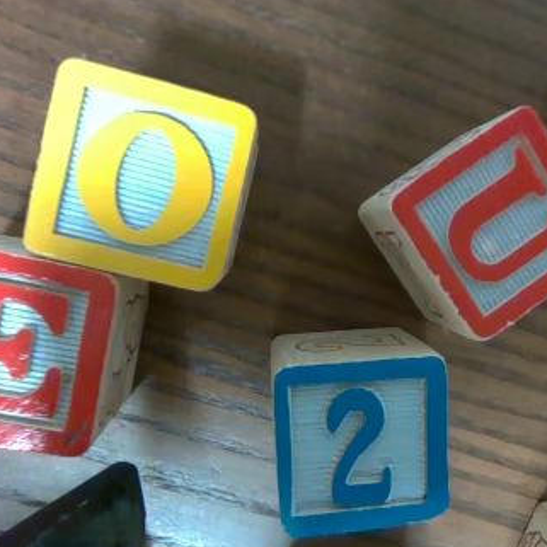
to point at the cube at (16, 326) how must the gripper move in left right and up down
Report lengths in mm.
left by 48 mm, up by 33 mm
